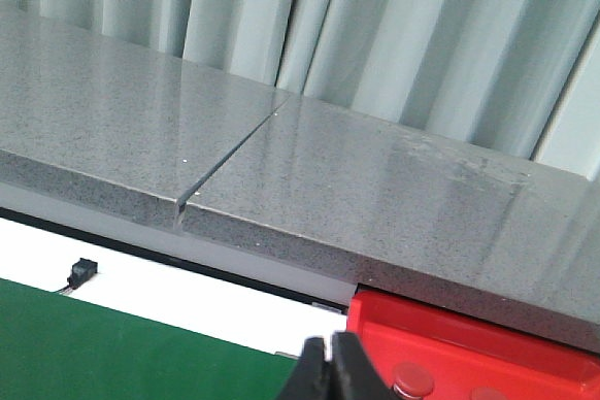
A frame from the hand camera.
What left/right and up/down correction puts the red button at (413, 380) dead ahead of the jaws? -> Lining up the fingers on the red button at (413, 380) means moving them 7.2 cm right and 20.6 cm down.
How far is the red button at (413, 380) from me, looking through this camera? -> The distance between the camera and the red button at (413, 380) comes out to 44.9 cm.
